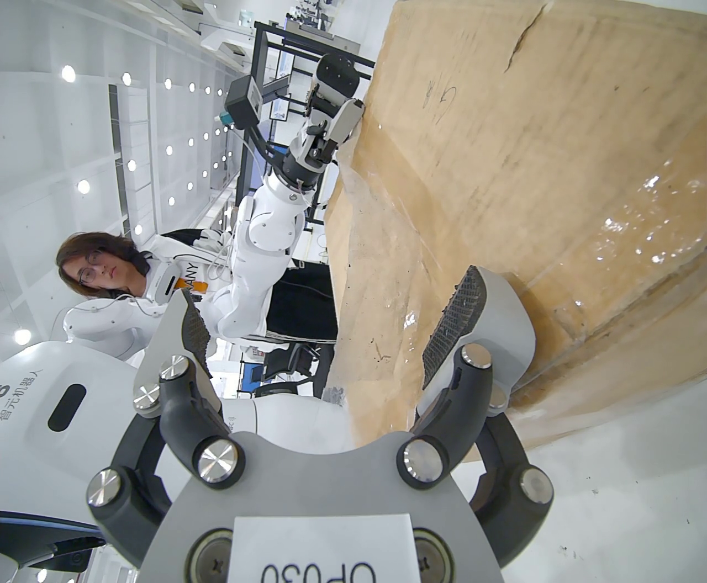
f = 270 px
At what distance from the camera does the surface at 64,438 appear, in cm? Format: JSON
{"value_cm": 31.1}
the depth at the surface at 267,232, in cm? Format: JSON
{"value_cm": 42.9}
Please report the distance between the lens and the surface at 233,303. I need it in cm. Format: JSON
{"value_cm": 59.1}
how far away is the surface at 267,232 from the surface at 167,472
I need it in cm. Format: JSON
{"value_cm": 36.3}
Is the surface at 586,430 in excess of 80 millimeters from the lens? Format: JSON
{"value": true}
